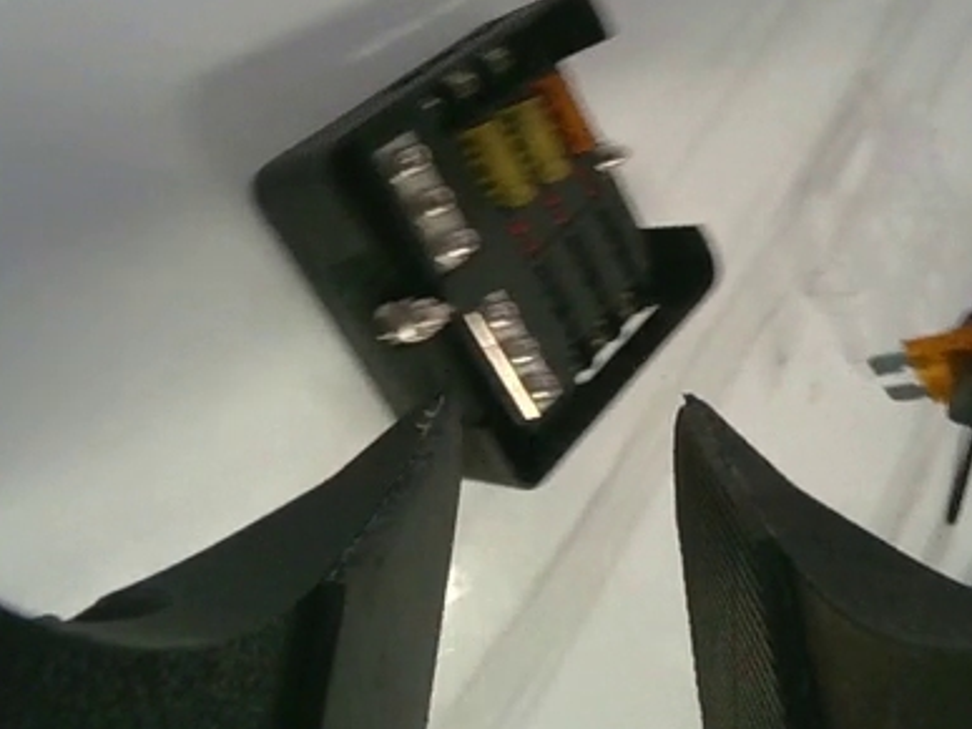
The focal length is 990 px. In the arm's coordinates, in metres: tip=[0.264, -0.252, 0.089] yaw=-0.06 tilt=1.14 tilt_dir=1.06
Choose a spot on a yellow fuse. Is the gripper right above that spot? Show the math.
Yellow fuse: at (491, 149)
Spot straight below the gripper: (273, 399)
Error right in the picture ≈ 0.033 m
Error up in the picture ≈ 0.054 m
Picture right, in the arm's axes = (cos(yaw), sin(yaw)) = (cos(-0.06), sin(-0.06)) = (0.998, -0.060)
Picture up, in the arm's axes = (-sin(yaw), cos(yaw)) = (0.060, 0.998)
Move = error right · picture right + error up · picture up = 0.033 · (0.998, -0.060) + 0.054 · (0.060, 0.998) = (0.036, 0.052) m
Goal = tip + move = (0.264, -0.252) + (0.036, 0.052) = (0.300, -0.200) m
Length of the move = √(0.036² + 0.052²) = 0.063 m
Lined up (within 0.02 m)? 0.063 ≥ 0.02, so no
